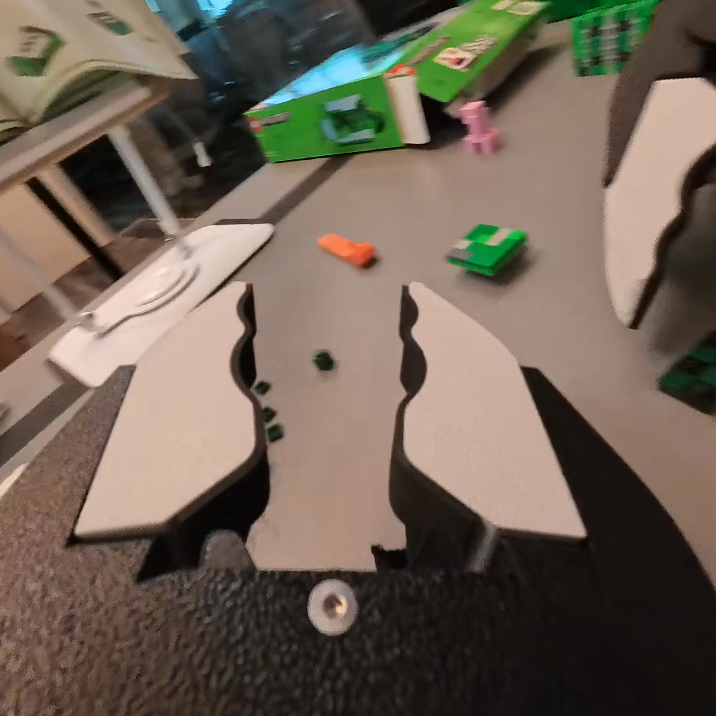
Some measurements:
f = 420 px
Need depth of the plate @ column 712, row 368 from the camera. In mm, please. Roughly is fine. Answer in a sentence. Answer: From where the picture was taken, the plate @ column 712, row 368 is about 161 millimeters away.
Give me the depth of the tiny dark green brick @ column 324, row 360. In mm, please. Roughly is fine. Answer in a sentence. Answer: Along the camera's viewing axis, the tiny dark green brick @ column 324, row 360 is 237 millimeters out.
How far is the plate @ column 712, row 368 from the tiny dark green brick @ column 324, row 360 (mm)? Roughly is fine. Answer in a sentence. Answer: The tiny dark green brick @ column 324, row 360 lies at a distance from the plate @ column 712, row 368 of about 165 millimeters.
